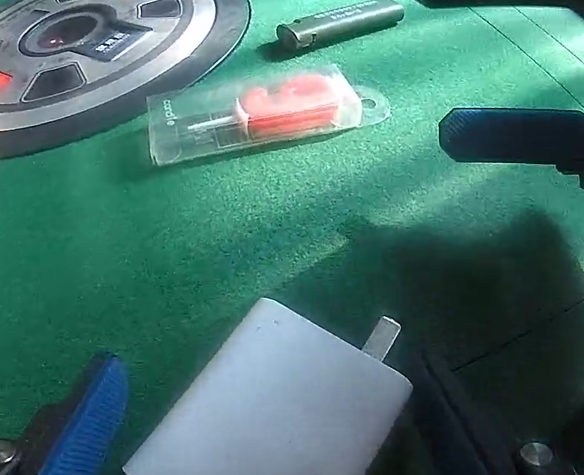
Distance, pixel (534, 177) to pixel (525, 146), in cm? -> 5
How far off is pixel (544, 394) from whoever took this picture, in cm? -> 13
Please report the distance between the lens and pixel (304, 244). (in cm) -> 16
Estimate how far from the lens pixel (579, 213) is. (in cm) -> 17
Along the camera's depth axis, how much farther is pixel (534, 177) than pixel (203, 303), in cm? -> 4
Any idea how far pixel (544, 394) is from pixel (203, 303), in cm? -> 12
